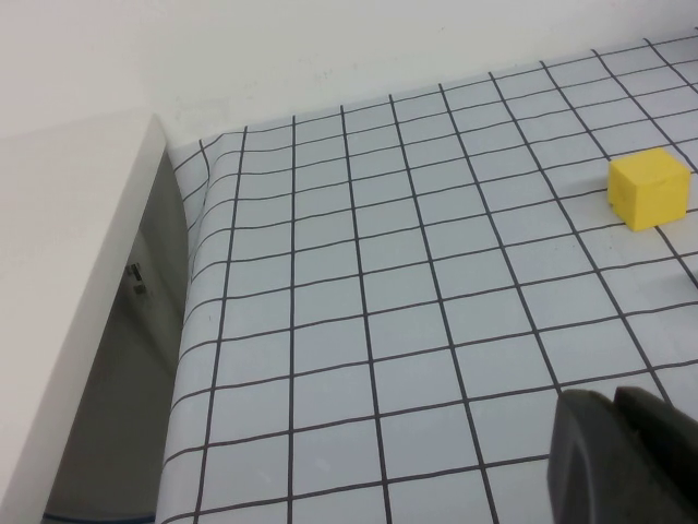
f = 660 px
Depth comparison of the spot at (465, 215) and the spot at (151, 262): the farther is the spot at (151, 262).
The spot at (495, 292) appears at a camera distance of 17.2 inches.
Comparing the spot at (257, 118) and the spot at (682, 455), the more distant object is the spot at (257, 118).
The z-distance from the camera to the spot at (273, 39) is 26.2 inches.
